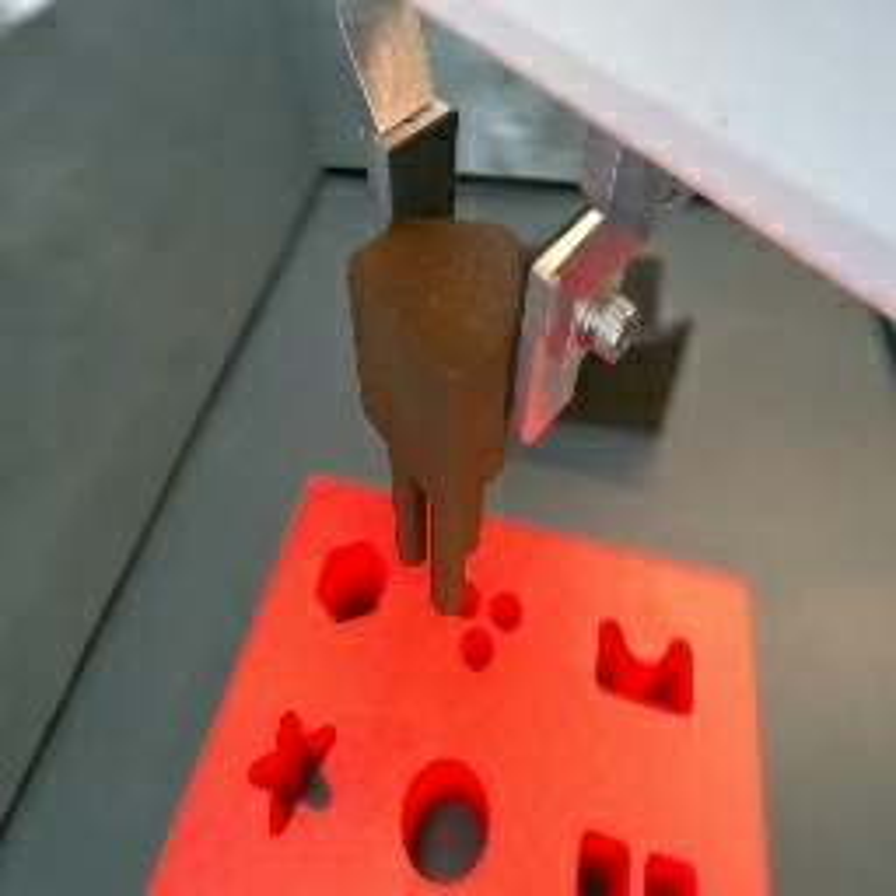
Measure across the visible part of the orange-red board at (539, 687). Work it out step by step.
Actual size ≈ 23.6 cm
Edge pixels: (229, 687), (754, 687)
Apparent size = 754 - 229 = 525 px
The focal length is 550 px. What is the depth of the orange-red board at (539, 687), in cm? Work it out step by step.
Depth = focal length · actual size / apparent size = 550 · 23.6 / 525 = 24.7 cm
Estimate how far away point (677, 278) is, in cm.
45.8
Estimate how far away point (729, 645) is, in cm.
24.9
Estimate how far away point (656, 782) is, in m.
0.222
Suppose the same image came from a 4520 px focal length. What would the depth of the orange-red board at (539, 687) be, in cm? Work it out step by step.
Depth = focal length · actual size / apparent size = 4520 · 23.6 / 525 = 203.2 cm
